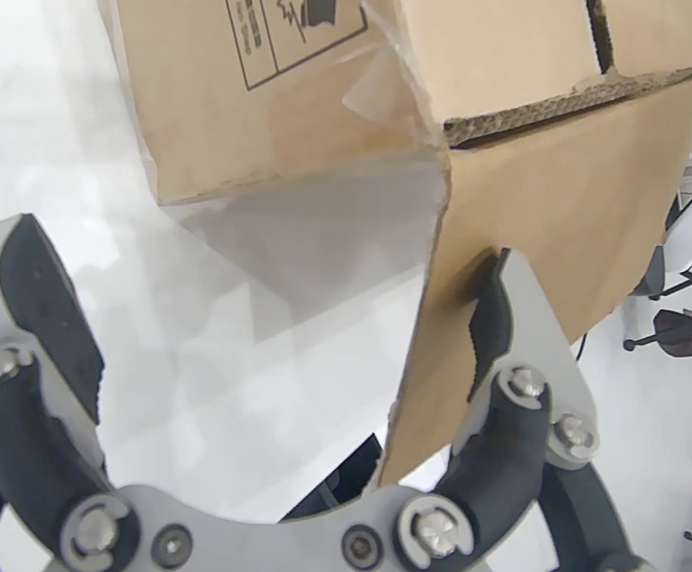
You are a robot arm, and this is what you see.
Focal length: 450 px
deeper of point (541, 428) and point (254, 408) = point (254, 408)
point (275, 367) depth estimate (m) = 0.270
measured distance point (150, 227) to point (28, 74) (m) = 0.088
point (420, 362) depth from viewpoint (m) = 0.135
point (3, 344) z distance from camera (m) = 0.072
